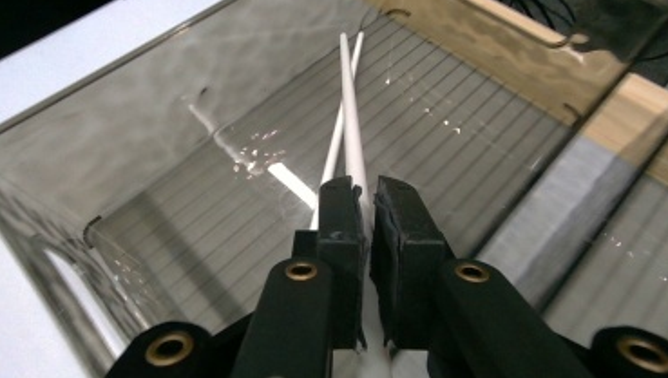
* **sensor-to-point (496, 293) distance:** 0.064 metres.
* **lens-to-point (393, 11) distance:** 0.283 metres.
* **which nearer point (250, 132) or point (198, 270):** Point (198, 270).
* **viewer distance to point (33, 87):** 0.253 metres.
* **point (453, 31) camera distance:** 0.266 metres.
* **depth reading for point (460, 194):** 0.214 metres.
